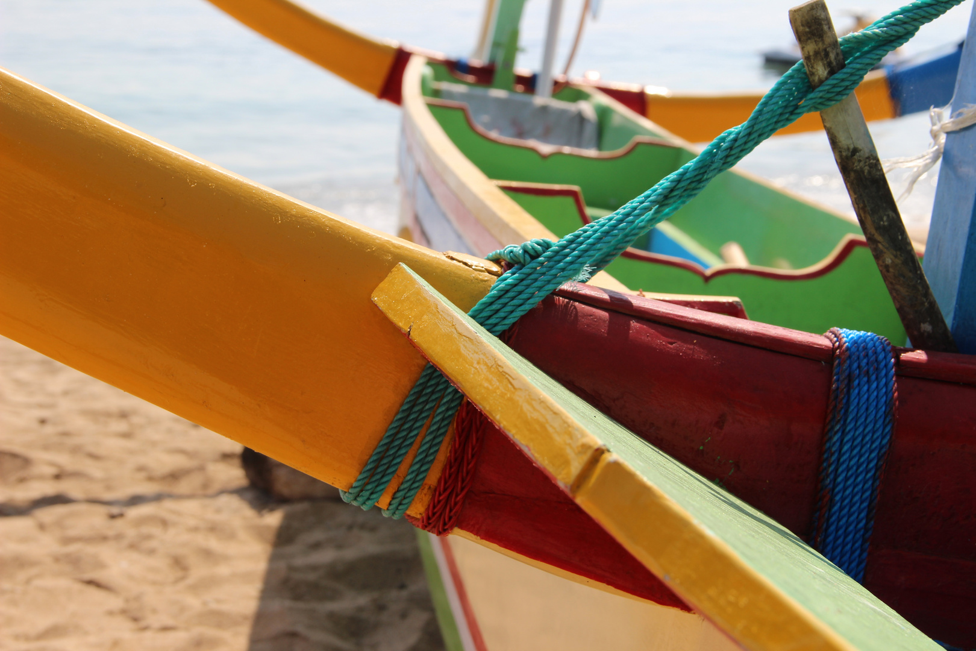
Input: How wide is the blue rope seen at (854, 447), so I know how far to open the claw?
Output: 1.5 in
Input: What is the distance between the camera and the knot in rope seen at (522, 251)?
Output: 23.6 in
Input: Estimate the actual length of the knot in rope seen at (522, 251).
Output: 1.7 in
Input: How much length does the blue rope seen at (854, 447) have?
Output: 5.7 in
